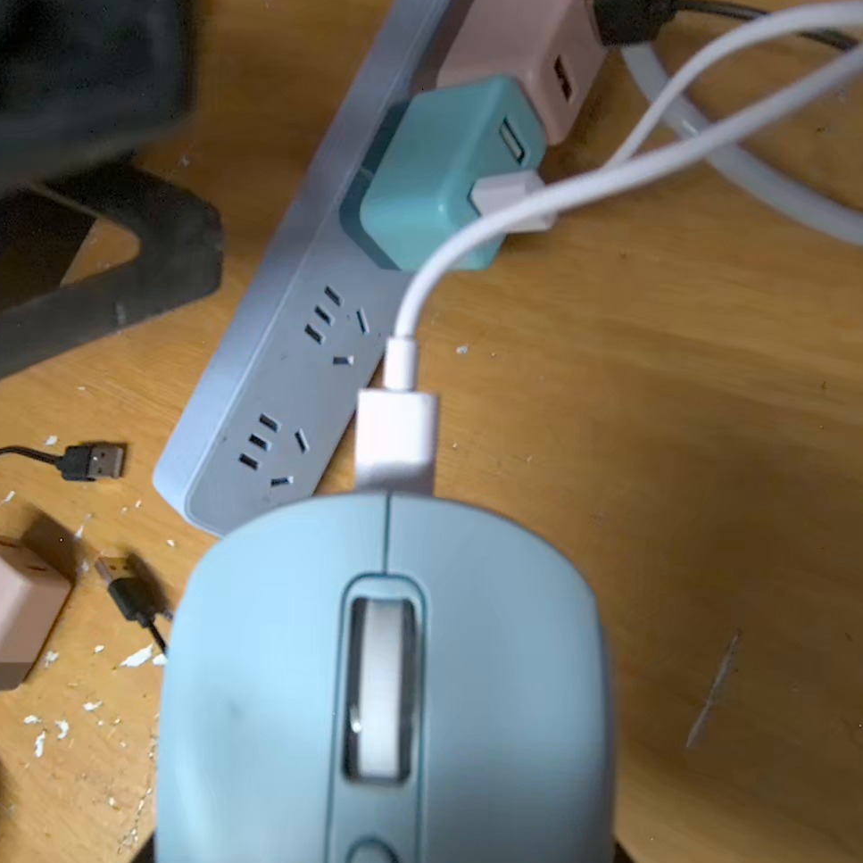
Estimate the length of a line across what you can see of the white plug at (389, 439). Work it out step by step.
Physical span ≈ 1.2 cm
Edges: (356, 438), (437, 442)
Span in the image = sqrt((437 - 356)^2 + (442 - 438)^2) = 81 px
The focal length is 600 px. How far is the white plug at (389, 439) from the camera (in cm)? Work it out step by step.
Distance from the camera = focal length * physical span / span in the image = 600 * 1.2 / 81 = 8.9 cm
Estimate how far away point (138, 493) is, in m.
0.239
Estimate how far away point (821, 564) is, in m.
0.160
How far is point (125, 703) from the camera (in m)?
0.221
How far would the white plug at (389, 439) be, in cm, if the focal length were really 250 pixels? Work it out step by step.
Distance from the camera = focal length * physical span / span in the image = 250 * 1.2 / 81 = 3.7 cm
